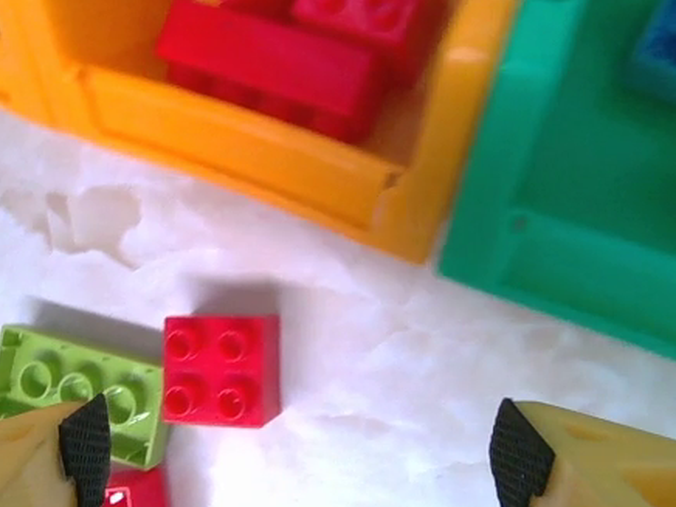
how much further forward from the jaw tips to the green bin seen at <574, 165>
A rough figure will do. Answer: 0.09 m.
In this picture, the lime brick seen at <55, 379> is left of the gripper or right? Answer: Left.
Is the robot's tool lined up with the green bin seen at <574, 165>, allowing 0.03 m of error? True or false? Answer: False.
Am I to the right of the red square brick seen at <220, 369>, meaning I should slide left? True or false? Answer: True.
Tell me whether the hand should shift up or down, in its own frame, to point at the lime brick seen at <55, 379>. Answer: Down.
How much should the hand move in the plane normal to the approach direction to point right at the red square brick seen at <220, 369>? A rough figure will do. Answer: Left: 0.02 m / down: 0.05 m.
